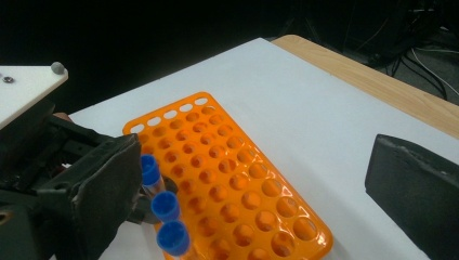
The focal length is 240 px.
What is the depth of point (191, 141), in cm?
27.0
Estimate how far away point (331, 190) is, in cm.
26.4
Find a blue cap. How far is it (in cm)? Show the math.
Position in the image: (165, 202)
Opposite edges: (151, 209), (177, 203)
Apparent size = √((177 - 151)² + (209 - 203)²) = 27 px
Actual size ≈ 1.6 cm
Distance = focal length × actual size / apparent size = 240 × 1.6 / 27 = 14.2 cm
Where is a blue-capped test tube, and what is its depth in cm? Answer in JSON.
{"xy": [152, 178], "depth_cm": 16.2}
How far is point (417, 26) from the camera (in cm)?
143.4
